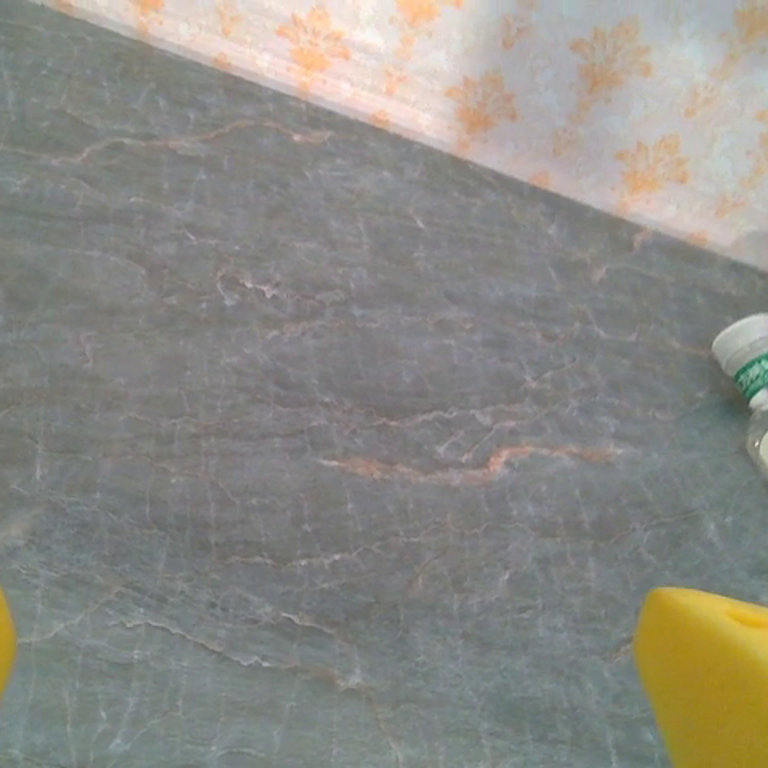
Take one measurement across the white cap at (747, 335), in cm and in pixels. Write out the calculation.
Physical span ~ 2.4 cm
Endpoints: (739, 320), (757, 354)
Span in the image = sqrt((757 - 739)**2 + (354 - 320)**2) = 38 px
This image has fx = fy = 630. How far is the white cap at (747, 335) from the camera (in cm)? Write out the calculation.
Depth = focal length * physical span / span in the image = 630 * 2.4 / 38 = 39.8 cm
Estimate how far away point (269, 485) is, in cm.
30.2
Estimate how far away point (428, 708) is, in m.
0.258
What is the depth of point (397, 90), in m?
0.500
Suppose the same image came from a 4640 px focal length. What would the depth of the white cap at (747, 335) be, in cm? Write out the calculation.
Depth = focal length * physical span / span in the image = 4640 * 2.4 / 38 = 293.1 cm
